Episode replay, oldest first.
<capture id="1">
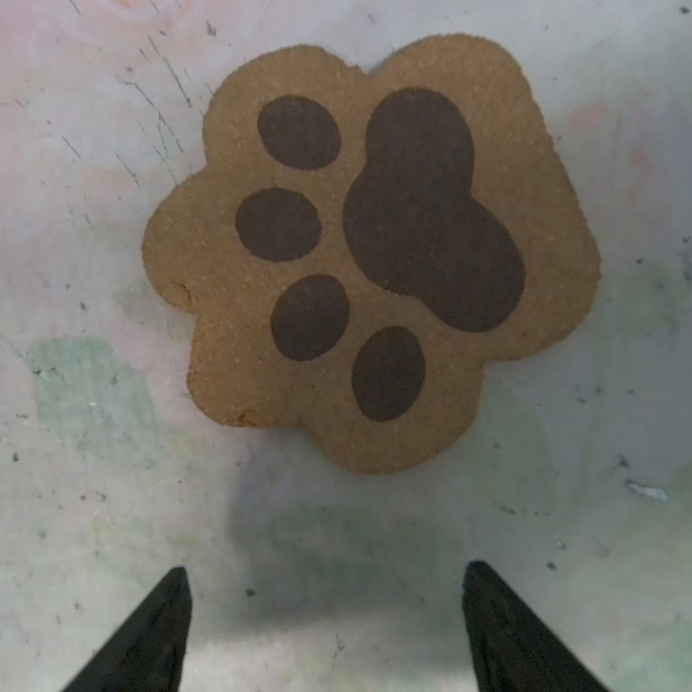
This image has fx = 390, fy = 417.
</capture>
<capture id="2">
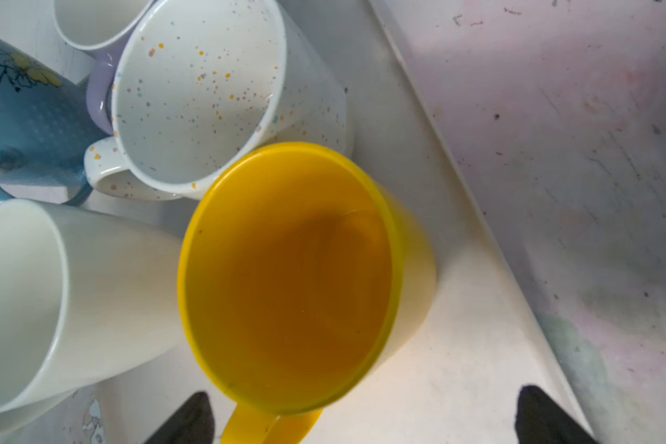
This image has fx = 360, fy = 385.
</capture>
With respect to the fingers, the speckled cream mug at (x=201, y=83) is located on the left.
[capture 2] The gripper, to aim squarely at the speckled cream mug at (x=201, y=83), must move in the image up.
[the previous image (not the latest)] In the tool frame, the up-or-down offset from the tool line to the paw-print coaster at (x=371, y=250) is 2.5 in up.
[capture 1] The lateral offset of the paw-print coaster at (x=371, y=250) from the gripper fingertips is 0.6 in right.
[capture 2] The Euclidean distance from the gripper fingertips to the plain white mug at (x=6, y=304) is 7.2 in.
